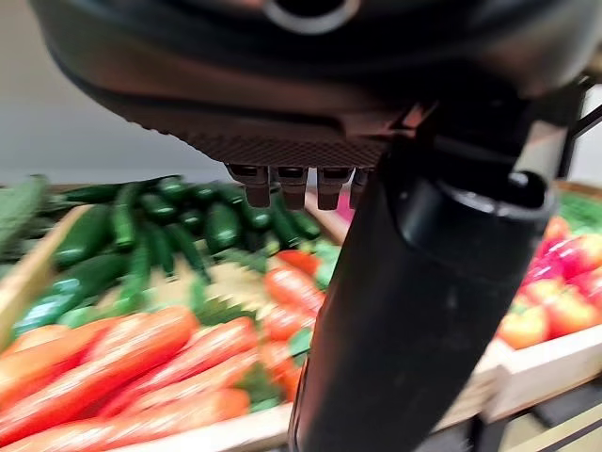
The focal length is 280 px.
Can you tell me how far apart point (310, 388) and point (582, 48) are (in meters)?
0.096

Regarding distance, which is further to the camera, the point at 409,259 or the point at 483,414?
the point at 483,414

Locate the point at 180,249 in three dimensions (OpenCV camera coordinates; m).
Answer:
(-0.205, 0.015, 0.429)

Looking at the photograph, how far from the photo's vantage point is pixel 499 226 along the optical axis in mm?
50

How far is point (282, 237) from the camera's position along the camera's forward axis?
0.464 meters

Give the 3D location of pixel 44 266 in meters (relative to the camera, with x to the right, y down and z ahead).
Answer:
(-0.327, 0.033, 0.340)

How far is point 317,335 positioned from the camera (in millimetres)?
84

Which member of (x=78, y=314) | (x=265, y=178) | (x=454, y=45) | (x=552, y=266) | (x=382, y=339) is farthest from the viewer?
(x=552, y=266)

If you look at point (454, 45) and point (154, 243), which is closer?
point (454, 45)

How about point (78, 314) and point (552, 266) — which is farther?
point (552, 266)

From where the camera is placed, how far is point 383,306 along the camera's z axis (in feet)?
0.204

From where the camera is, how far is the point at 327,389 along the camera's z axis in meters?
0.080

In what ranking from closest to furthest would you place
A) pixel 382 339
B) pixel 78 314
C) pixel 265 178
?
pixel 382 339 < pixel 265 178 < pixel 78 314

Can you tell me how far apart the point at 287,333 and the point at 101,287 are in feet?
0.799

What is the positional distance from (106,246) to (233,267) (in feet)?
0.603

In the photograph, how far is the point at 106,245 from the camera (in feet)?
1.338

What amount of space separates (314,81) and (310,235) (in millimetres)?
428

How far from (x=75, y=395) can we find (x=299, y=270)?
263mm

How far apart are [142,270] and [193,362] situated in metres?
0.197

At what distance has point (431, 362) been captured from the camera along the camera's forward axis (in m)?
0.063

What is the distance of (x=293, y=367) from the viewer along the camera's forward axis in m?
0.228

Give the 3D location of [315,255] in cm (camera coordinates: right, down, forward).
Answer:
(-0.1, 2.5, 42.8)

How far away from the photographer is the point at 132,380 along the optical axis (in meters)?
0.217
